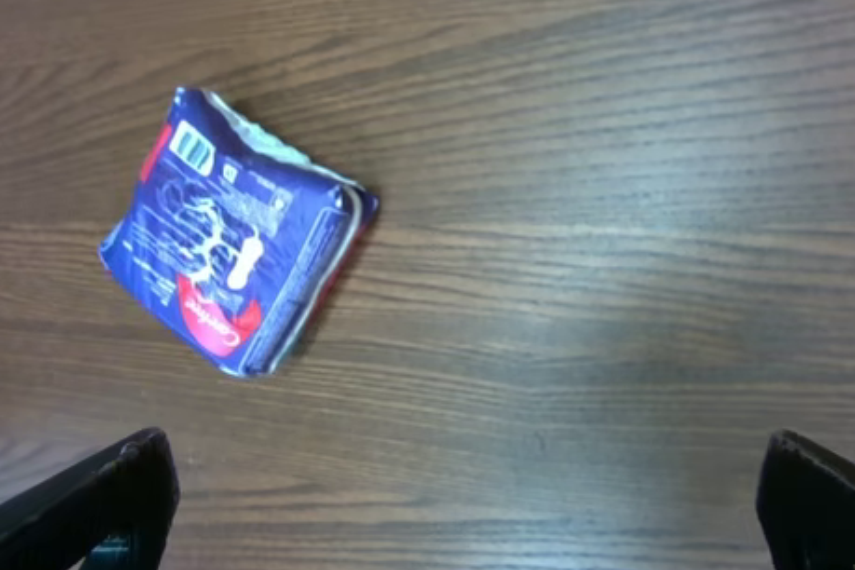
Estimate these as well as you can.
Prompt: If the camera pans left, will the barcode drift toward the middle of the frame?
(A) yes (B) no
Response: A

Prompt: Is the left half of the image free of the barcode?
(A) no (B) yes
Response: A

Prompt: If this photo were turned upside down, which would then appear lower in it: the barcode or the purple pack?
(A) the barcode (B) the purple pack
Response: A

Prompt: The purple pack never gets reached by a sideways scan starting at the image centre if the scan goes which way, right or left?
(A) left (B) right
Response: B

